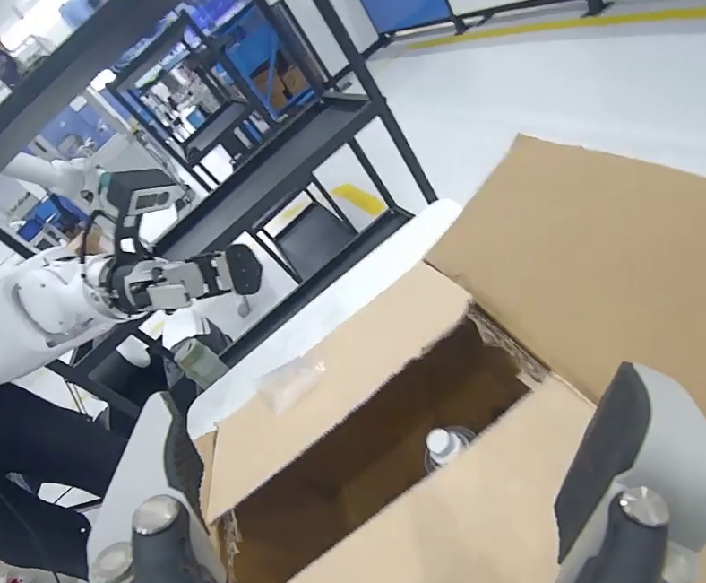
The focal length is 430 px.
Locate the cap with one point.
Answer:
[446,441]

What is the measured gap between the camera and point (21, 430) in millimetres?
850

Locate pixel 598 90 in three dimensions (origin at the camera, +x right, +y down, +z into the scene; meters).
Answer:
(0.985, -0.818, 1.721)

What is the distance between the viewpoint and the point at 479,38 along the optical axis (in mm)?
2964

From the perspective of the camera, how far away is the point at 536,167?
0.302 metres

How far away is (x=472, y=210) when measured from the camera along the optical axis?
33.6 cm

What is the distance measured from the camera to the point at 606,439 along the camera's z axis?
0.267 ft

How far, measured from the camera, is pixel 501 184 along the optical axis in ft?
1.063

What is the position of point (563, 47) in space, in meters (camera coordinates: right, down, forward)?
(1.045, -1.223, 2.169)

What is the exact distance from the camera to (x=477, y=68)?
8.527 feet

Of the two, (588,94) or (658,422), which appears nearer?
(658,422)

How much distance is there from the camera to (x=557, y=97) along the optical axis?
185.4 centimetres

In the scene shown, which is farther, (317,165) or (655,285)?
(317,165)

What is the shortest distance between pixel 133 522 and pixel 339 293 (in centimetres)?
65.8

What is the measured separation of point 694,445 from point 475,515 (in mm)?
130

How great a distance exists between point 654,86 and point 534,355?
1841 mm

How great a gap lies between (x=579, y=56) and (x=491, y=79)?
0.477 meters

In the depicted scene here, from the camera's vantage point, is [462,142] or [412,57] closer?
[462,142]
